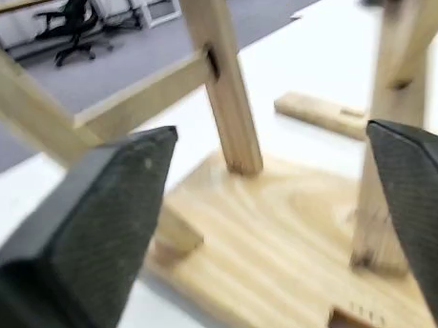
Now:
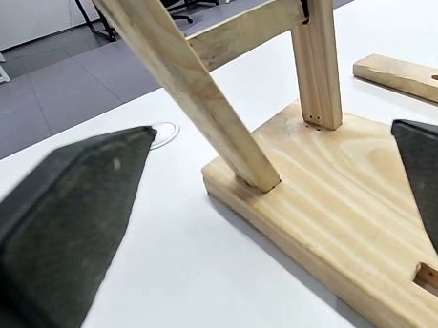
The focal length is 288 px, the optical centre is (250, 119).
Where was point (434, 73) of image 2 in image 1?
[341, 108]
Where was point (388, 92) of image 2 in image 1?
[306, 127]
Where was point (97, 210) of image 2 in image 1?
on the gripper
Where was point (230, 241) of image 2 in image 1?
[157, 316]
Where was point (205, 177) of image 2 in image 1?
hidden
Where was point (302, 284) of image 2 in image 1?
out of view
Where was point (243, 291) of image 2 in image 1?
out of view
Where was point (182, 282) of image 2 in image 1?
out of view
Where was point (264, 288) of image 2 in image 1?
out of view
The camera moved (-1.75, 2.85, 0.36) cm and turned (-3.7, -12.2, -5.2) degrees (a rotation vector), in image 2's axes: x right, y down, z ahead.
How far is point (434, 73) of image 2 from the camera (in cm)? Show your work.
Same point in image 1: (341, 108)
Lens distortion: small
With the camera's turn undone = (341, 108) rotated by (3.7, 12.2, 5.2) degrees = (417, 99)
Disparity in y = 99 - 73 = 26 px
Pixels from centre = 99 - 119 = -20 px
Depth = (focal length * move down - pixels from centre * move ahead) / disparity = (288 * 2.85 - (-20) * 0.36) / 26 = (820.8 - (-7.2)) / 26 = 828 / 26 = 31.8 cm
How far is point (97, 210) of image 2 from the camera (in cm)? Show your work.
Same point in image 1: it moves with the camera, so can't triangulate
Depth ~ 6.6 cm
